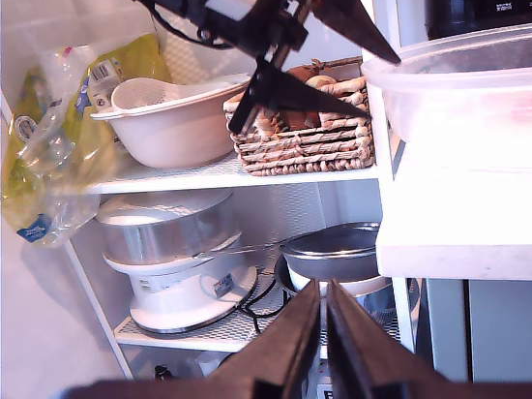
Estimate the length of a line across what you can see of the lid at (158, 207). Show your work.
Real size ≈ 22.9 cm
Edges: (97, 212), (221, 202)
Size in pixels = sqrt((221 - 97)^2 + (212 - 202)^2) = 124 px
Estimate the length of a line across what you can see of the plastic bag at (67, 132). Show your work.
Real size ≈ 36.1 cm
Edges: (13, 228), (114, 49)
Size in pixels = sqrt((114 - 13)^2 + (228 - 49)^2) = 206 px
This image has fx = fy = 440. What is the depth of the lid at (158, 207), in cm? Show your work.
Distance from the camera = focal length * real size / size in pixels = 440 * 22.9 / 124 = 81.3 cm
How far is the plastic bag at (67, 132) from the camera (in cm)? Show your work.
Distance from the camera = focal length * real size / size in pixels = 440 * 36.1 / 206 = 77.1 cm
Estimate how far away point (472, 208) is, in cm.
22.5
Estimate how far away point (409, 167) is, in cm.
29.5
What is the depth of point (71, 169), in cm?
76.5
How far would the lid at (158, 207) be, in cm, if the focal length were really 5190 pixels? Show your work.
Distance from the camera = focal length * real size / size in pixels = 5190 * 22.9 / 124 = 958.5 cm
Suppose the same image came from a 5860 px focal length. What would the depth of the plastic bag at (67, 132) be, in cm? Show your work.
Distance from the camera = focal length * real size / size in pixels = 5860 * 36.1 / 206 = 1026.9 cm
